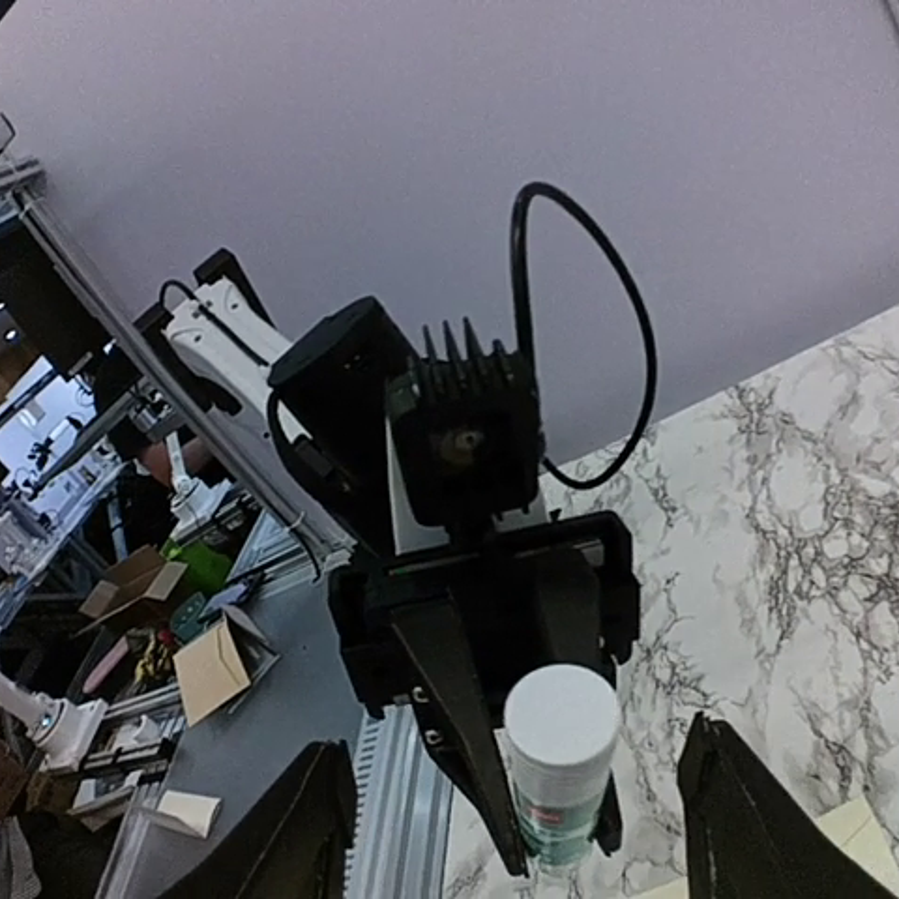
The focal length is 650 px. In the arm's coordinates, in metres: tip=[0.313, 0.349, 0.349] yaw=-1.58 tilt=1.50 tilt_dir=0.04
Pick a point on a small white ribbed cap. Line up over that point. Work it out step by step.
Small white ribbed cap: pixel (562, 710)
Spot straight below the gripper: (524, 790)
Gap right in the image ~ 0.011 m
Gap up in the image ~ 0.009 m
Image right, in the arm's axes = (cos(yaw), sin(yaw)) = (cos(-1.58), sin(-1.58)) = (-0.009, -1.000)
Image up, in the arm's axes = (-sin(yaw), cos(yaw)) = (1.000, -0.009)
Move = gap right * image right + gap up * image up = 0.011 * (-0.009, -1.000) + 0.009 * (1.000, -0.009) = (0.009, -0.011) m
New position = tip + move = (0.313, 0.349) + (0.009, -0.011) = (0.322, 0.338) m
Length of the move = sqrt(0.009**2 + (-0.011)**2) = 0.014 m
Lined up before moving (within 0.02 m)? 0.014 < 0.02, so yes
